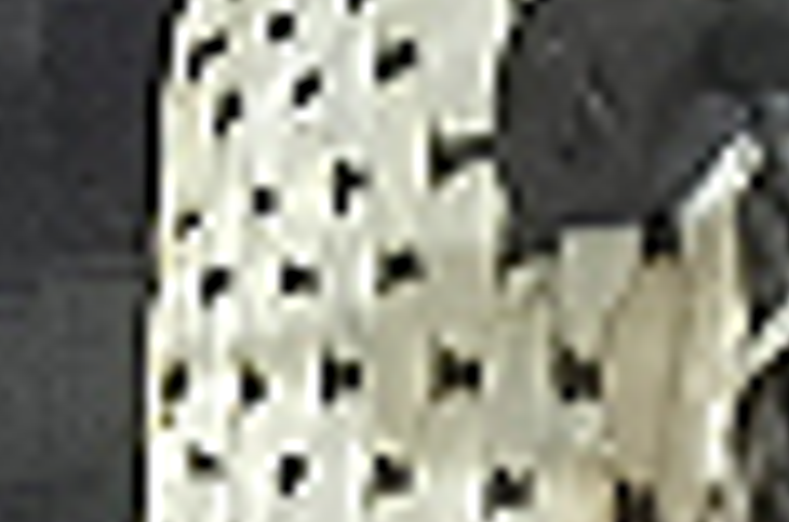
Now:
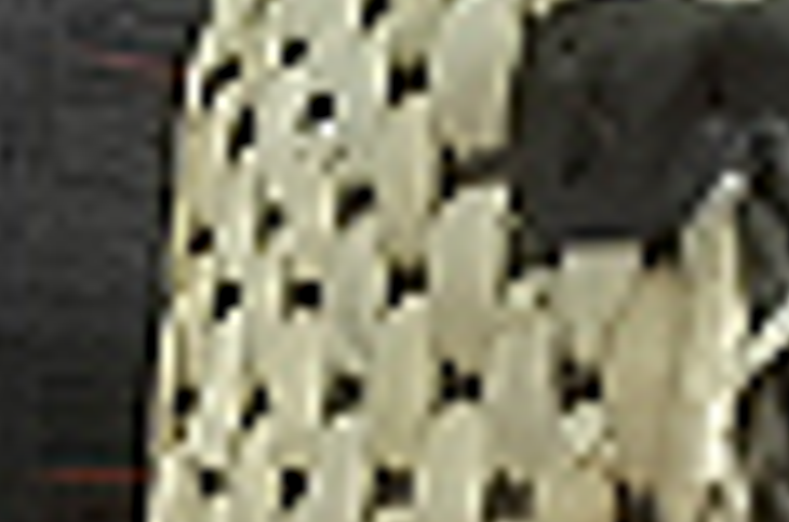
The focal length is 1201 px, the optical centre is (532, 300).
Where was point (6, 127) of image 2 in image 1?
out of view
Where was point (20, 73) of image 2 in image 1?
out of view
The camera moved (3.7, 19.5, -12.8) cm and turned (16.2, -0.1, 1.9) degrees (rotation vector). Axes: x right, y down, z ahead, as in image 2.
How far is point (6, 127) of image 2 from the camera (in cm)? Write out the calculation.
In image 1: out of view, so can't triangulate
Depth by eye ≈ 90.4 cm
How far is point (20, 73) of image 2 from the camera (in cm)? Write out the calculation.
In image 1: out of view, so can't triangulate
Depth by eye ≈ 92.3 cm
